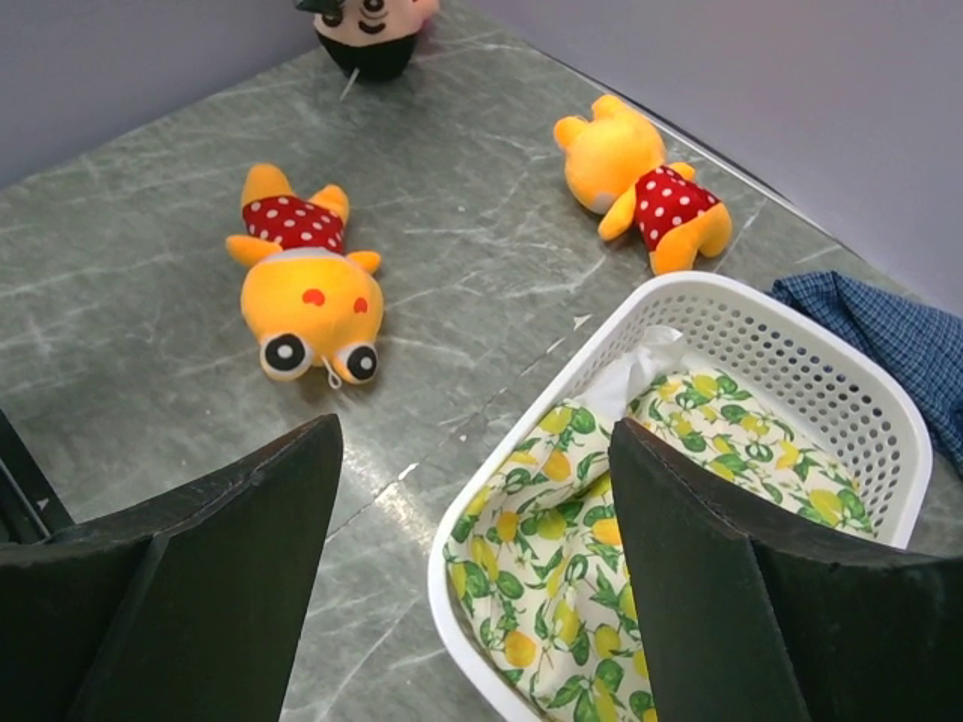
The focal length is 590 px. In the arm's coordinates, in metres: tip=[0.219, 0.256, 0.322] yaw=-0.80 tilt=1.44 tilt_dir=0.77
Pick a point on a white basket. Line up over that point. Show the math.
White basket: at (810, 376)
Going straight down, the gripper lands at: (467, 599)
Gap right in the image ≈ 0.270 m
Gap up in the image ≈ 0.180 m
Image right, in the arm's axes = (cos(yaw), sin(yaw)) = (cos(-0.80), sin(-0.80)) = (0.697, -0.717)
Image up, in the arm's axes = (-sin(yaw), cos(yaw)) = (0.717, 0.697)
Move = gap right × image right + gap up × image up = 0.270 × (0.697, -0.717) + 0.180 × (0.717, 0.697) = (0.317, -0.068) m
Target = tip + move = (0.219, 0.256) + (0.317, -0.068) = (0.536, 0.188) m
Distance to move = √(0.317² + (-0.068)²) = 0.324 m
Already lined up (within 0.02 m)? 0.324 ≥ 0.02, so no
